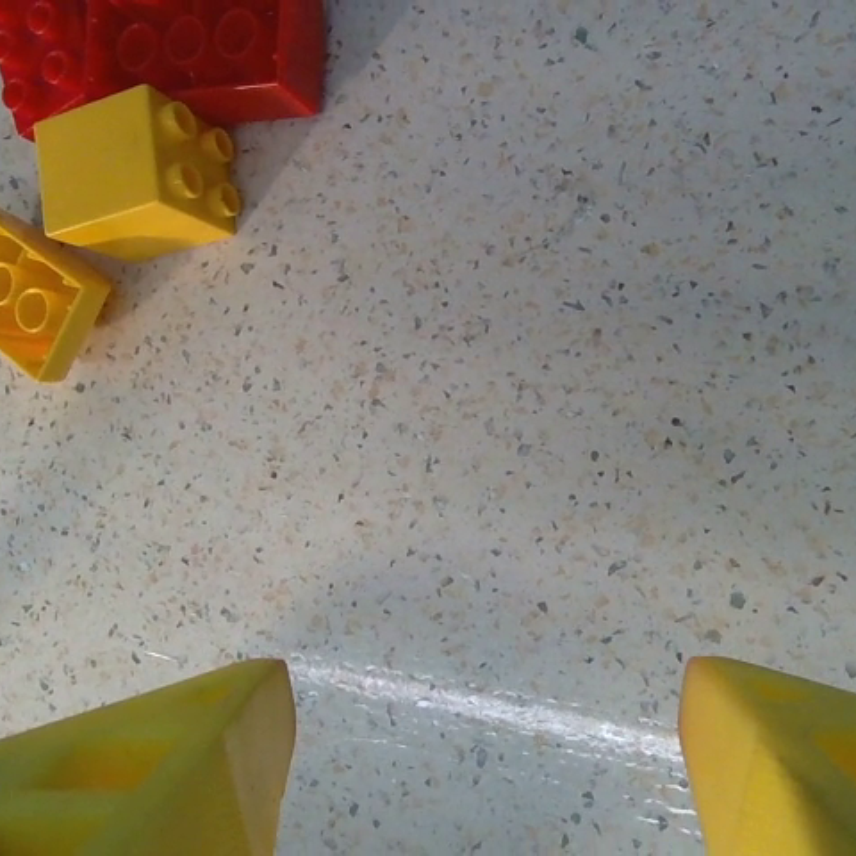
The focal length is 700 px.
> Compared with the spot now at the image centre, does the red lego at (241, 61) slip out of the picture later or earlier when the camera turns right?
earlier
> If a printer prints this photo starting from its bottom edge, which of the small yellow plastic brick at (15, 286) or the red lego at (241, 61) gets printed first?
the small yellow plastic brick
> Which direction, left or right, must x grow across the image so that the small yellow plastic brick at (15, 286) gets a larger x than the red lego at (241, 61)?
left
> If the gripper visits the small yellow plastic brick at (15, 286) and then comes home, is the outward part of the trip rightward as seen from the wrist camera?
no
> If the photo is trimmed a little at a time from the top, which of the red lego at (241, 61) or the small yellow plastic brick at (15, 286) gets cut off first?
the red lego
